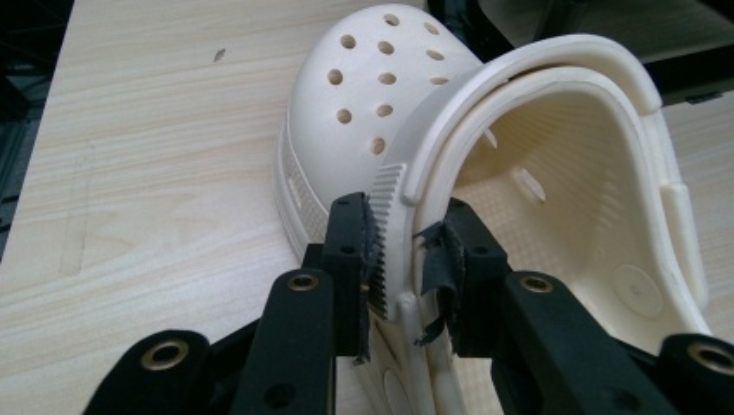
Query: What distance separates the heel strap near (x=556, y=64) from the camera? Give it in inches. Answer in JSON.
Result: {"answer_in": 3.7}
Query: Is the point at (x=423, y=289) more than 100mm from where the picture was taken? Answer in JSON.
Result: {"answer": false}
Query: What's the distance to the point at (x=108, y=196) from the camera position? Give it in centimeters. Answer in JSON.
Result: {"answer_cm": 19.9}
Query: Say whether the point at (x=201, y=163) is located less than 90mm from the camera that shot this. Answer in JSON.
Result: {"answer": false}
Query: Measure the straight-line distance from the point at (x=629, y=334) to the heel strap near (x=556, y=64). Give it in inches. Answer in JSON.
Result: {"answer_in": 4.4}
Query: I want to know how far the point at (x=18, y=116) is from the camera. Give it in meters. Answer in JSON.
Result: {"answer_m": 1.194}
